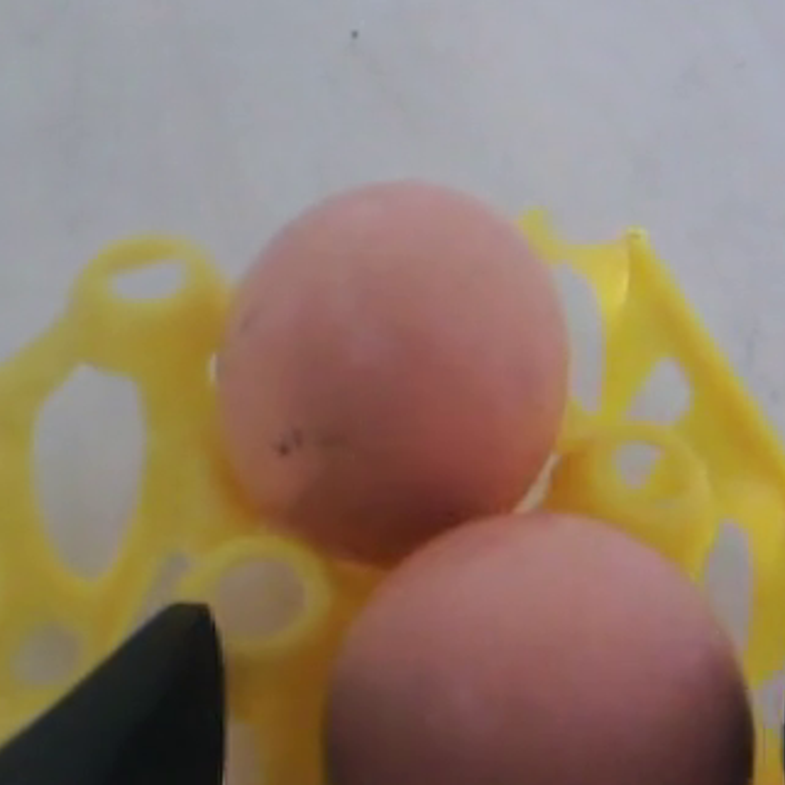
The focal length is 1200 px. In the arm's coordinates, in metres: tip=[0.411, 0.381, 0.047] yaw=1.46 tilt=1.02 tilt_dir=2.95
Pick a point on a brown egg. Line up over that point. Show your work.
Brown egg: pixel (536, 722)
Where the gripper would land: (519, 685)
Offset right in the image ≈ -0.001 m
Offset up in the image ≈ -0.009 m
Image right, in the arm's axes = (cos(yaw), sin(yaw)) = (cos(1.46), sin(1.46)) = (0.111, 0.994)
Image up, in the arm's axes = (-sin(yaw), cos(yaw)) = (-0.994, 0.111)
Move = offset right * image right + offset up * image up = -0.001 * (0.111, 0.994) + (-0.009) * (-0.994, 0.111) = (0.009, -0.002) m
New position = tip + move = (0.411, 0.381) + (0.009, -0.002) = (0.420, 0.379) m
Distance to move = sqrt(0.009^2 + (-0.002)^2) = 0.009 m
Lined up before moving (within 0.02 m)? 0.009 < 0.02, so yes
